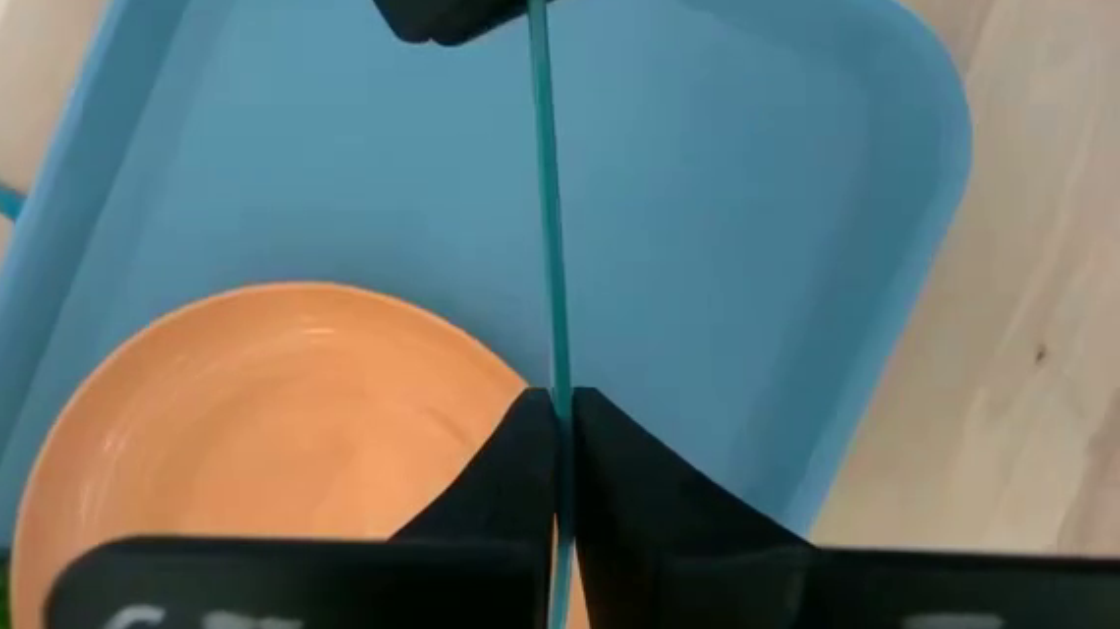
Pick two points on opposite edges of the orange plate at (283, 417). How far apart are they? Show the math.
Actual size ~ 20.3 cm
Edge pixels: (20, 511), (491, 352)
Size in the image = sqrt((491 - 20)**2 + (511 - 352)**2) = 497 px
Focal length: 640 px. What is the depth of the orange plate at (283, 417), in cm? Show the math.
Distance = focal length * actual size / size in the image = 640 * 20.3 / 497 = 26.1 cm
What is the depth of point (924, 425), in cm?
25.6
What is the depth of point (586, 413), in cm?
9.2
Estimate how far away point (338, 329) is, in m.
0.271
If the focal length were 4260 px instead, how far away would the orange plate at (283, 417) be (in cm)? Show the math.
Distance = focal length * actual size / size in the image = 4260 * 20.3 / 497 = 174.0 cm
